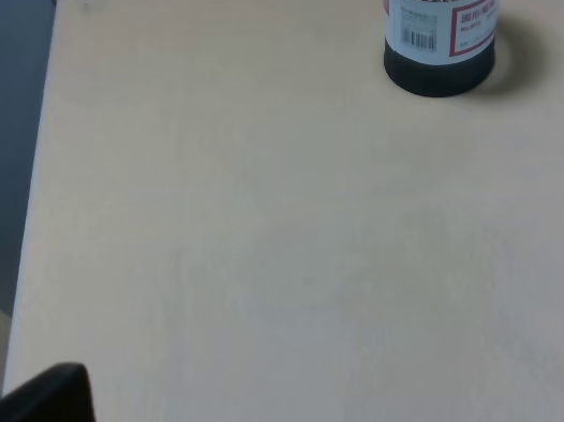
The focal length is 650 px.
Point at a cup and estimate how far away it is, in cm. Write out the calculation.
Position in the image: (441, 34)
Opposite edges: (385, 41), (493, 41)
Apparent size = 493 − 385 = 108 px
True size ≈ 7.4 cm
Depth = focal length × true size / apparent size = 650 × 7.4 / 108 = 44.5 cm
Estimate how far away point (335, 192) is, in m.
0.43
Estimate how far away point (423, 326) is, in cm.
37.4
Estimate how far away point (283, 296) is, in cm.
39.3
